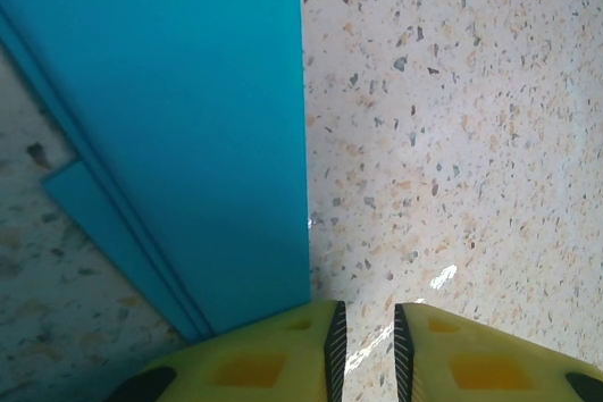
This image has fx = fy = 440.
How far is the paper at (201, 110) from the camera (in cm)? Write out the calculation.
Actual span: about 4.0 cm
Edge pixels: (53, 116), (304, 107)
Apparent span = sqrt((304 - 53)^2 + (116 - 107)^2) = 251 px
Distance = focal length * actual span / apparent span = 440 * 4.0 / 251 = 7.0 cm
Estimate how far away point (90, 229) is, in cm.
6.3
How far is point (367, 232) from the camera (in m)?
0.102
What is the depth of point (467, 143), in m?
0.125
